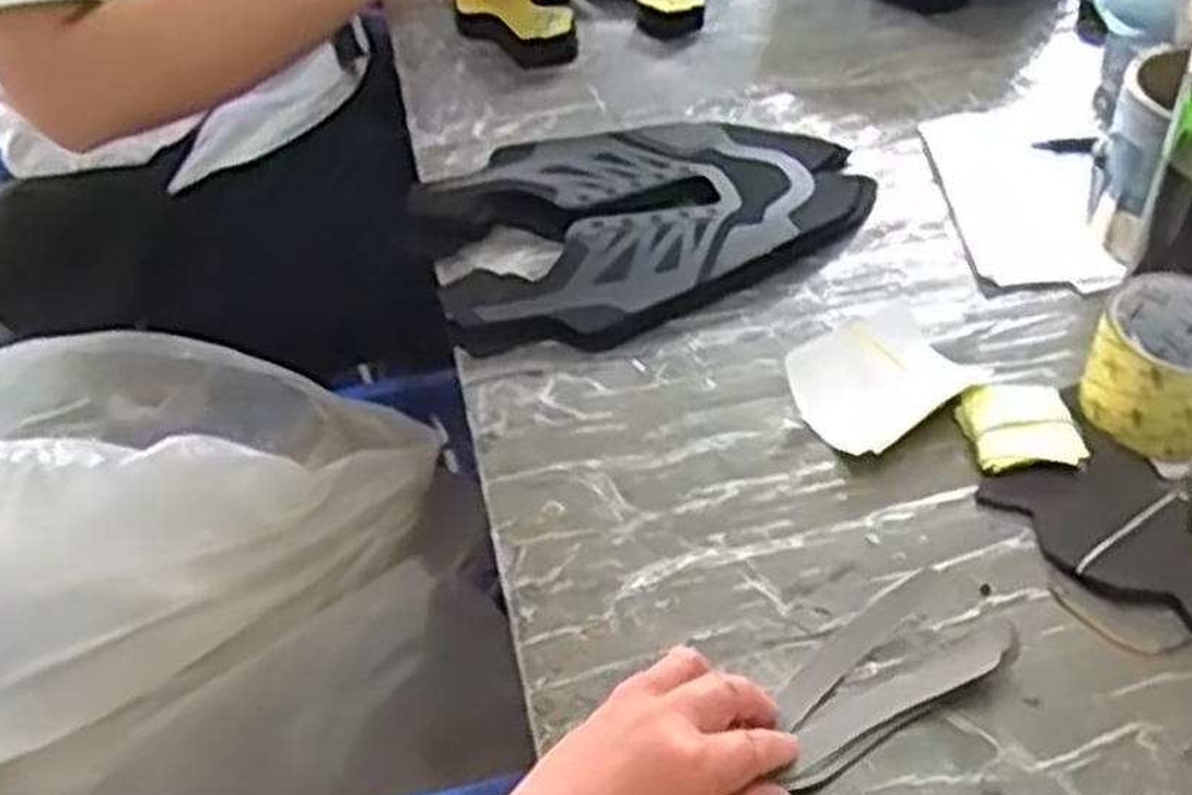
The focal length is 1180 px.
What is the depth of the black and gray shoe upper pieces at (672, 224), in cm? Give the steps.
Edges: (423, 248), (877, 183)
Physical size: about 30.7 cm
Size in pixels = sqrt((877 - 423)^2 + (248 - 183)^2) = 459 px
Depth = focal length * physical size / size in pixels = 1180 * 30.7 / 459 = 78.9 cm
